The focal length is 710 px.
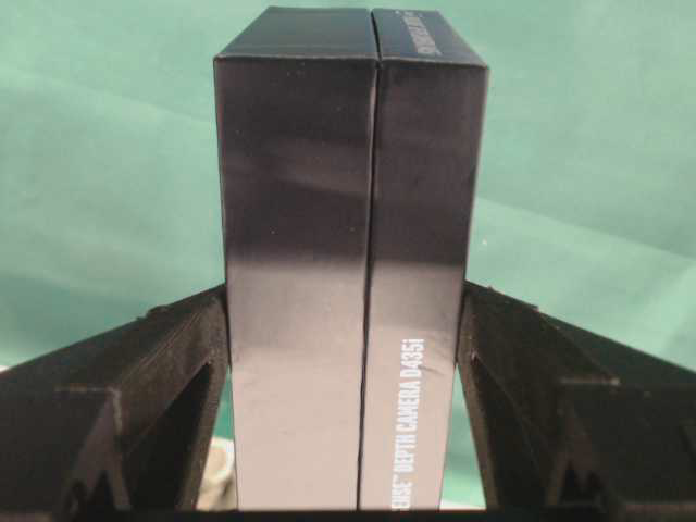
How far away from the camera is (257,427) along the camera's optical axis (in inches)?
6.08

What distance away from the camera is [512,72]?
1.455 feet

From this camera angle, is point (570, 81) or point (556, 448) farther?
point (570, 81)

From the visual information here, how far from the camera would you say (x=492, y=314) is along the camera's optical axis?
0.126m

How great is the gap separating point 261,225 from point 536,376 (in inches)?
2.14

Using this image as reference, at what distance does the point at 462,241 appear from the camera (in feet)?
0.427

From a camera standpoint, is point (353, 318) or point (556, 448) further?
point (353, 318)

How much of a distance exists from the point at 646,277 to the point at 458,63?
1.349 ft

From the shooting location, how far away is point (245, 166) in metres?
0.120

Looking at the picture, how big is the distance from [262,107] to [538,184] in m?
0.378

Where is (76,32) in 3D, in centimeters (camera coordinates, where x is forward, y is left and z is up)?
(45.6, 17.3, 15.4)

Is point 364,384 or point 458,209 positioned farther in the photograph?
point 364,384

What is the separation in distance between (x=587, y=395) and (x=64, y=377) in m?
0.070

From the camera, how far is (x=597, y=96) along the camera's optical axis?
1.457 feet

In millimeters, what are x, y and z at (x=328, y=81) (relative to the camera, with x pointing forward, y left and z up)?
(114, 3, 31)

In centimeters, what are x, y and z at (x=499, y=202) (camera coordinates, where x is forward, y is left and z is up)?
(47.1, -10.3, 4.5)

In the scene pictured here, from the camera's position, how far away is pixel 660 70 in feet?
1.429

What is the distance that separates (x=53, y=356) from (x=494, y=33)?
0.392 m

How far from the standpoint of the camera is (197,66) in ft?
1.502

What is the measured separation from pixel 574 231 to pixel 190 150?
0.863ft

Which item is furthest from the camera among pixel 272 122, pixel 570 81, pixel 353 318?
pixel 570 81

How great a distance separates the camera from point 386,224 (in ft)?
0.417

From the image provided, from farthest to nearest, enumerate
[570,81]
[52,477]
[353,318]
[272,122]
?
[570,81] → [353,318] → [272,122] → [52,477]
